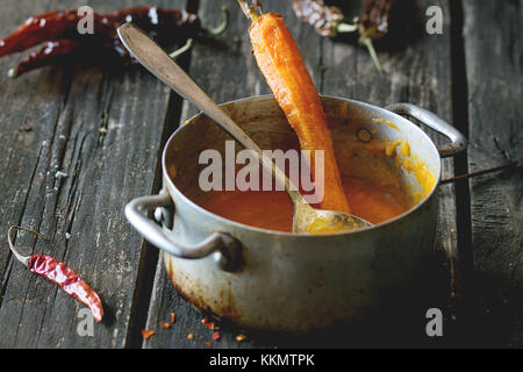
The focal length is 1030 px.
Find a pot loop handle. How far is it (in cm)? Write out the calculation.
Pixel: (177, 249)
Opposite edges: (126, 207), (238, 263)
Apparent size = sqrt((238 - 126)^2 + (263 - 207)^2) = 125 px
Physical size: about 6.4 cm
Depth = focal length * physical size / apparent size = 1030 * 6.4 / 125 = 52.7 cm
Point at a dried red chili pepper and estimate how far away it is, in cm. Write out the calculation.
Pixel: (58, 276)
Opposite edges: (7, 234), (102, 310)
Apparent size = sqrt((102 - 7)^2 + (310 - 234)^2) = 122 px
Physical size: about 7.2 cm
Depth = focal length * physical size / apparent size = 1030 * 7.2 / 122 = 60.8 cm
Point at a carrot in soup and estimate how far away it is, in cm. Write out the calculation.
Pixel: (298, 99)
Opposite edges: (251, 8), (344, 210)
Apparent size = sqrt((344 - 251)^2 + (210 - 8)^2) = 222 px
Physical size: about 13.4 cm
Depth = focal length * physical size / apparent size = 1030 * 13.4 / 222 = 62.2 cm
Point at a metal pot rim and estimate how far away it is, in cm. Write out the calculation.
Pixel: (285, 234)
Opposite edges: (164, 183), (441, 176)
Apparent size = sqrt((441 - 164)^2 + (183 - 176)^2) = 277 px
Physical size: about 14.8 cm
Depth = focal length * physical size / apparent size = 1030 * 14.8 / 277 = 55.0 cm
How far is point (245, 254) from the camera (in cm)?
52.7
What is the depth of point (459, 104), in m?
0.791
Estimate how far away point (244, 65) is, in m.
0.822
